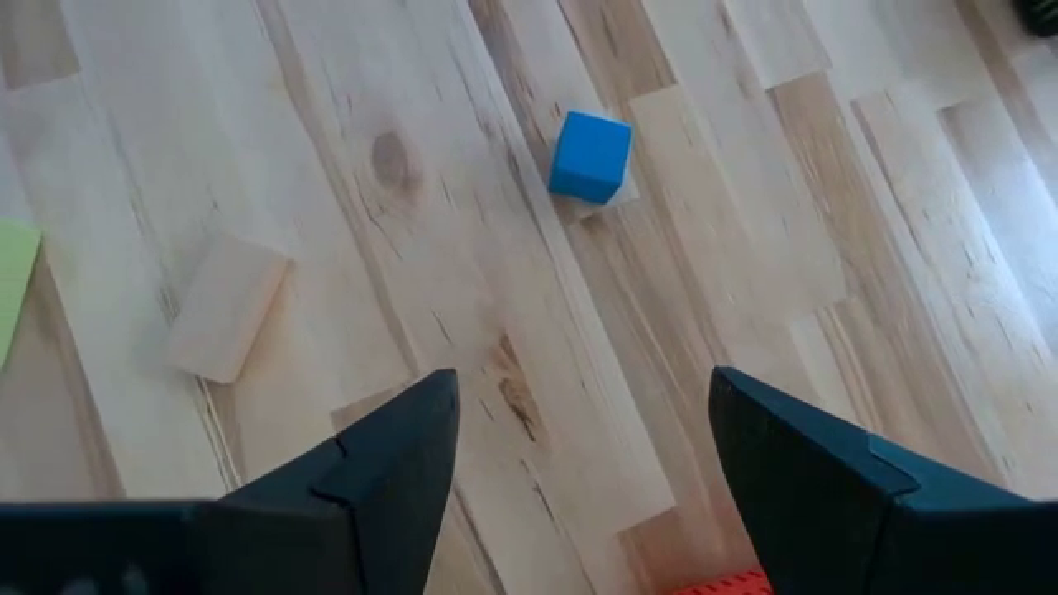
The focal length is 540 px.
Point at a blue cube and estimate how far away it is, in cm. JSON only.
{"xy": [589, 156], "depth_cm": 24.0}
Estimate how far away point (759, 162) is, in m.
0.282
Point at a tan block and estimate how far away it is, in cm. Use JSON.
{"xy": [223, 306], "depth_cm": 23.0}
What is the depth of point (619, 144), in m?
0.243
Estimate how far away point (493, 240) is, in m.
0.261
